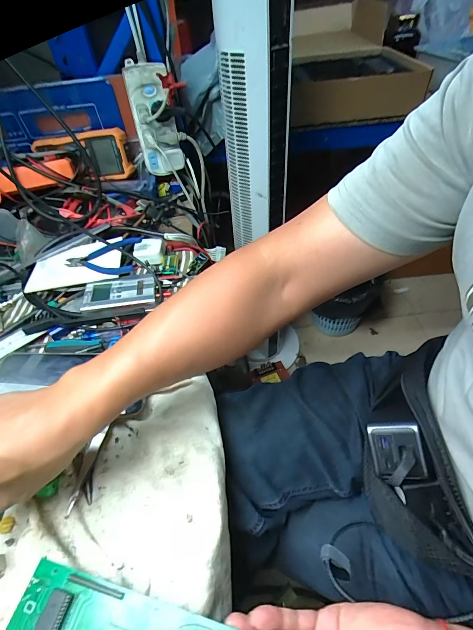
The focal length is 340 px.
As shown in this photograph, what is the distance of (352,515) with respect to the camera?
16.57 inches

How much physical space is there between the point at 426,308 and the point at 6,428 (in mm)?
1327

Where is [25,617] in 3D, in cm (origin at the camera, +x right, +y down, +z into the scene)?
(-16.8, 24.1, 26.7)

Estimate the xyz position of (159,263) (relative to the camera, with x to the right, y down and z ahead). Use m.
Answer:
(-0.129, -0.087, 0.563)

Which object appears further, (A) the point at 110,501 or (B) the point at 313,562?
(B) the point at 313,562

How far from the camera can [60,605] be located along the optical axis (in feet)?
0.87

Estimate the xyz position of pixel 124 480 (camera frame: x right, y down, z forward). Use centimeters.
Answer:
(-11.4, 16.9, 34.1)

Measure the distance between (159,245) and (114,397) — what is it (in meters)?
0.34

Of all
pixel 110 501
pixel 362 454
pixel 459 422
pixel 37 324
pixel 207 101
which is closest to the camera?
pixel 459 422

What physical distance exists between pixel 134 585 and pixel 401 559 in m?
0.27

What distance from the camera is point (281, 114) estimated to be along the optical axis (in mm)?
622

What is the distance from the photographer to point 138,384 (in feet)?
0.94

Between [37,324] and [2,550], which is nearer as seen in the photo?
[2,550]

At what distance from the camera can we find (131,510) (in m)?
0.32

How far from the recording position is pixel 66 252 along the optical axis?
520 mm

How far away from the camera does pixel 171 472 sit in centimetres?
34.3

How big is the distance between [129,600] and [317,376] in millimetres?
324

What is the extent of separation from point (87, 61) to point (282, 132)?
1.157 ft

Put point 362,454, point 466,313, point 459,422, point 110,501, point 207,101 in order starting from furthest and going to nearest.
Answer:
point 207,101
point 362,454
point 110,501
point 459,422
point 466,313

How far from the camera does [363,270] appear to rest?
281mm

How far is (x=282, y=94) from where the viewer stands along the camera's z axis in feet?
1.99

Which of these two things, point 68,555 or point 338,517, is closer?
point 68,555

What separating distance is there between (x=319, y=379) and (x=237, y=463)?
0.16 m
